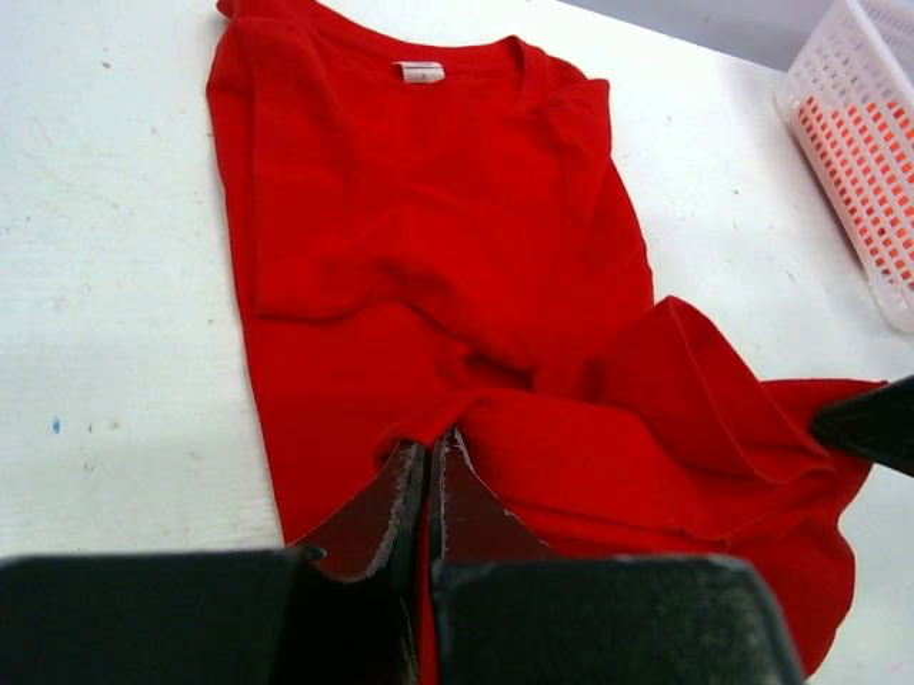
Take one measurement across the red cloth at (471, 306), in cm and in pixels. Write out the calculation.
Physical span ≈ 27.0 cm
Edge pixels: (231, 246), (839, 399)
Span in pixels = √((839 - 231)² + (399 - 246)²) = 627 px
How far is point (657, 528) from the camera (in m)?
0.18
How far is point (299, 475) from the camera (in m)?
0.22
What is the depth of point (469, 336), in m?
0.27
